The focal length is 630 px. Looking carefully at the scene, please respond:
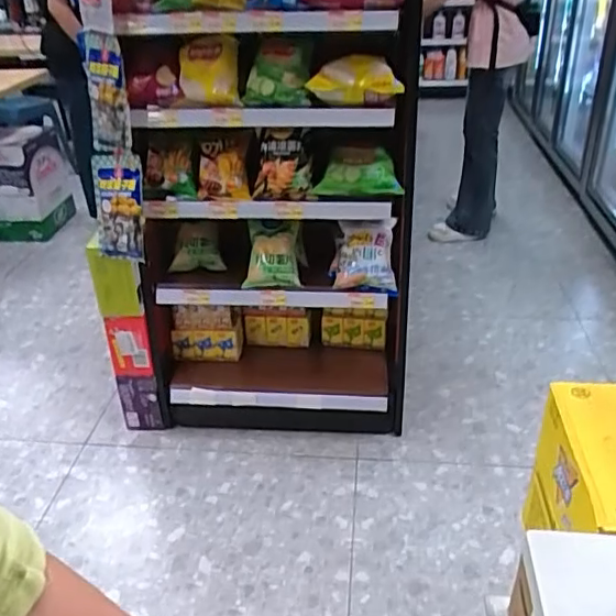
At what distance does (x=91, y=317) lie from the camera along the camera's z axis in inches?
99.66

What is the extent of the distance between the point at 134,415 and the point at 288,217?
760mm

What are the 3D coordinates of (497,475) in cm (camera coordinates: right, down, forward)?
(52.8, 46.7, 176.5)

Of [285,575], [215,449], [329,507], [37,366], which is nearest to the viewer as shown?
[285,575]

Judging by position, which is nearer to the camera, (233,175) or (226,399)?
(233,175)

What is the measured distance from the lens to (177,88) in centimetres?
155.1

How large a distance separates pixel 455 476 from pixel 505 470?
5.79 inches

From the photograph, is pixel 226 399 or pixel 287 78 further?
pixel 226 399

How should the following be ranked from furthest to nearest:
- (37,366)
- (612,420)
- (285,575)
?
(37,366) → (285,575) → (612,420)

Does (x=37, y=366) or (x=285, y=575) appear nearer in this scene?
(x=285, y=575)

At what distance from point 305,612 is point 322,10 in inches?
57.52

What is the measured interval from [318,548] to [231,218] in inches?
33.46

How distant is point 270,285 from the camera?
5.610ft

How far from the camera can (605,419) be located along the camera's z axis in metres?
0.69

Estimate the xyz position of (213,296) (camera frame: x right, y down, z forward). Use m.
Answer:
(-0.257, -0.032, 1.730)

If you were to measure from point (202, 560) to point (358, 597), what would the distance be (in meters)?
0.37

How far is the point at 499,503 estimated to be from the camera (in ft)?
5.46

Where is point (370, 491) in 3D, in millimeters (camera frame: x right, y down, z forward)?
(166, 488, 1691)

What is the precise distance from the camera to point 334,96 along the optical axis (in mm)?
1528

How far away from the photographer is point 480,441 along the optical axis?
1.90 meters

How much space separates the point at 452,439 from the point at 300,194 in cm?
88.1

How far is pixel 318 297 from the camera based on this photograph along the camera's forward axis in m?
1.72

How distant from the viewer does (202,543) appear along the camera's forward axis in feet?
5.09
